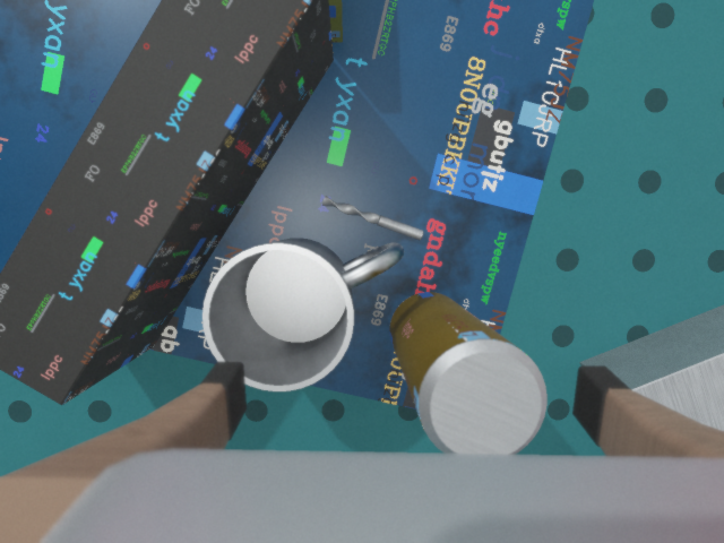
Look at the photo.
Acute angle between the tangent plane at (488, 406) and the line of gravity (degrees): 90
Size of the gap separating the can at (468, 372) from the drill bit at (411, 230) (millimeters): 35
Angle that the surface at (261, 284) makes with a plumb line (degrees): 90
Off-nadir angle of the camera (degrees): 6
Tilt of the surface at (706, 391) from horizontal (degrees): 0
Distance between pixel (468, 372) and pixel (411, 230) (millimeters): 138
